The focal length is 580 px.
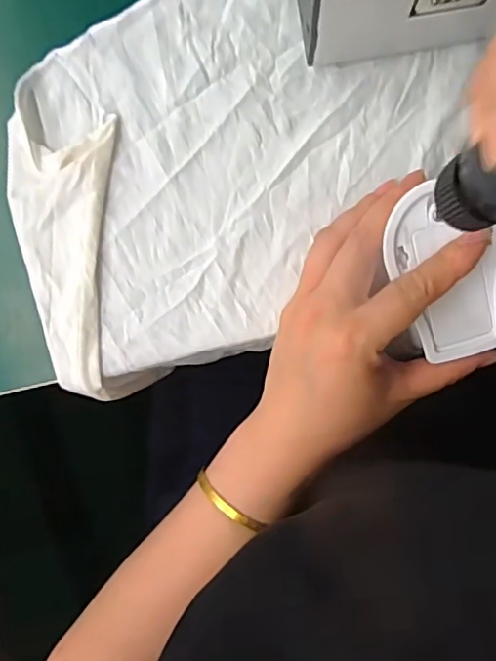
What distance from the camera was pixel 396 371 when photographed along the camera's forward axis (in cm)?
30.3

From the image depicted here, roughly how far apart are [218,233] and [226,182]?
1.16 inches

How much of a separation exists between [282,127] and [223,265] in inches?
3.31

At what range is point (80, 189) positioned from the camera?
1.141 ft

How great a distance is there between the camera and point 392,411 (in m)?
0.30

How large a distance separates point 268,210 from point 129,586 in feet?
0.78

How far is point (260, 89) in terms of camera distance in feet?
1.14

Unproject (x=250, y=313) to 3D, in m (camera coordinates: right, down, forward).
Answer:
(0.002, -0.009, 0.349)

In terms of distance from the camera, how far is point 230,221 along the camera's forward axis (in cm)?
34.9

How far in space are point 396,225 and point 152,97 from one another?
157mm

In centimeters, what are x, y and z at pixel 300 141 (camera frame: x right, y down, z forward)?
(3.1, -10.6, 34.7)

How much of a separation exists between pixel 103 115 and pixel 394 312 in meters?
0.20

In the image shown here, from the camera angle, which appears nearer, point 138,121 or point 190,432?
point 138,121

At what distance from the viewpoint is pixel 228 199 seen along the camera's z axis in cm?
35.0

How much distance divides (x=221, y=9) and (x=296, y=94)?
0.06 meters

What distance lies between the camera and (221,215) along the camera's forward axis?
1.148 ft

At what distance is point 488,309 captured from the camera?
0.30 meters

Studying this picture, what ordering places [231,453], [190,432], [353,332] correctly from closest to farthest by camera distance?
[353,332] → [231,453] → [190,432]

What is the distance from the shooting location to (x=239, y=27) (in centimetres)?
34.7

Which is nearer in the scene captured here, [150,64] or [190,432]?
[150,64]

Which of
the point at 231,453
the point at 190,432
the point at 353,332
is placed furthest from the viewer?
the point at 190,432

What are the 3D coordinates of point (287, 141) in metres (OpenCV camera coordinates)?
(0.023, -0.106, 0.348)
